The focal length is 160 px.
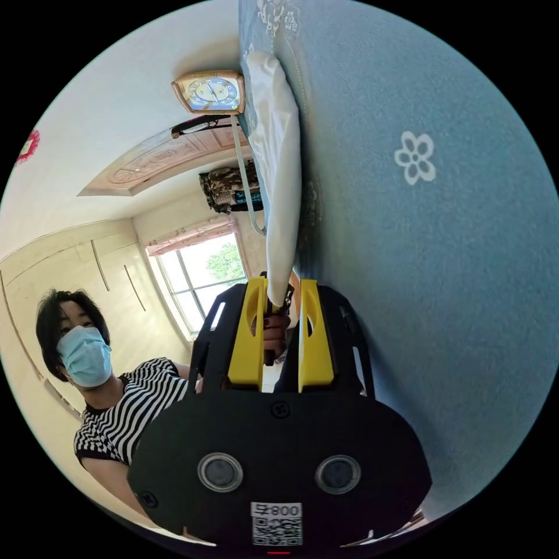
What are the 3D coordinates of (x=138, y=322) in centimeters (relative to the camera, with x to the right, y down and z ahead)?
(-305.2, 81.7, 269.4)

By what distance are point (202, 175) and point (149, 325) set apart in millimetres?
3380

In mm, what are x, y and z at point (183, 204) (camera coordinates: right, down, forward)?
(-1969, -1658, 2750)

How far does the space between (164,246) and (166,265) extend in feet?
2.069

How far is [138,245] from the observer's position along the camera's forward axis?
9.548 ft

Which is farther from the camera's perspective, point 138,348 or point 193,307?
point 193,307

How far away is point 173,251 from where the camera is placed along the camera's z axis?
3.394m

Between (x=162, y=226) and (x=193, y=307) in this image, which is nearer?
(x=162, y=226)

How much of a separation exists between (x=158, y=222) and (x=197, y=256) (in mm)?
1209

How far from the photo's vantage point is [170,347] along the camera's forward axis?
3600 mm

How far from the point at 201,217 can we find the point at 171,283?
6.579 ft

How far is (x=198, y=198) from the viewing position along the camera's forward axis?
2752 millimetres

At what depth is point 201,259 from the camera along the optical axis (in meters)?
3.552

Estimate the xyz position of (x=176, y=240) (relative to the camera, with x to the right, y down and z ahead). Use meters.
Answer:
(-2.254, -0.975, 3.086)

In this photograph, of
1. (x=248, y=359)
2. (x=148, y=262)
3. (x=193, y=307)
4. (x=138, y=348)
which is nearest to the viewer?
(x=248, y=359)

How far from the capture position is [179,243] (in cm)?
312.5

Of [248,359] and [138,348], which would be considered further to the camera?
[138,348]

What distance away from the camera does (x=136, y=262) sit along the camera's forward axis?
2853 millimetres

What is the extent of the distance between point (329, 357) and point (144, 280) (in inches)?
173.77

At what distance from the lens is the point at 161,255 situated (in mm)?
3398

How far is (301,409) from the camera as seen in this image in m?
0.044

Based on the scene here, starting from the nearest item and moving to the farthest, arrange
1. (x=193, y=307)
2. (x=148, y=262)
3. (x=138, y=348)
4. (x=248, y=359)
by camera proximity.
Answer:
1. (x=248, y=359)
2. (x=138, y=348)
3. (x=148, y=262)
4. (x=193, y=307)
